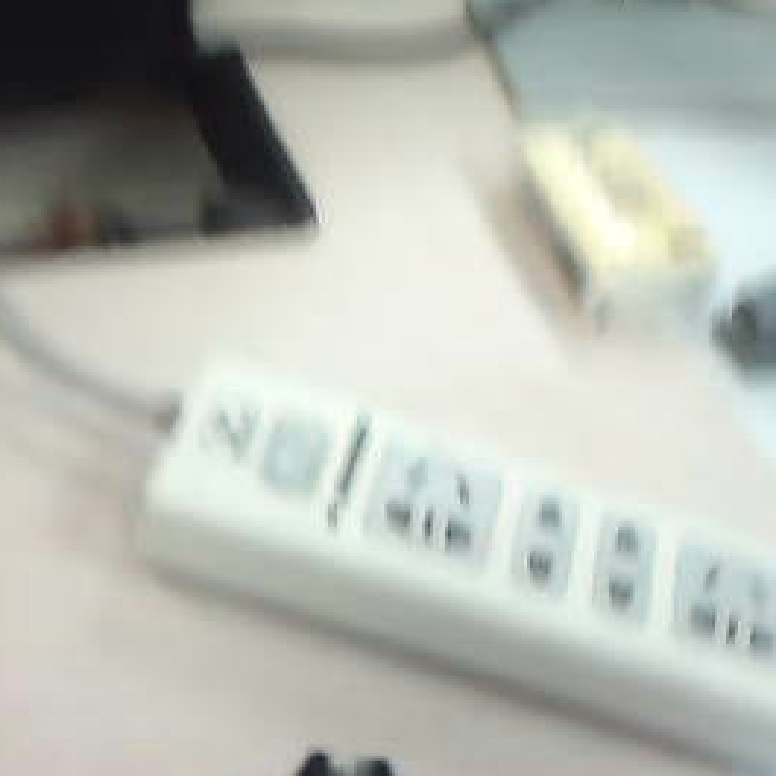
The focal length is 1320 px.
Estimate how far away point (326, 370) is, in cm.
43.0
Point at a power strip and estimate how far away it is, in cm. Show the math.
Pixel: (311, 502)
Endpoints: (475, 671), (543, 472)
Apparent span = √((543 − 475)² + (671 − 472)²) = 210 px
True span ≈ 5.7 cm
Distance = focal length × true span / apparent span = 1320 × 5.7 / 210 = 35.8 cm
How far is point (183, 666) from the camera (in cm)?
34.4
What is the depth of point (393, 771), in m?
0.34
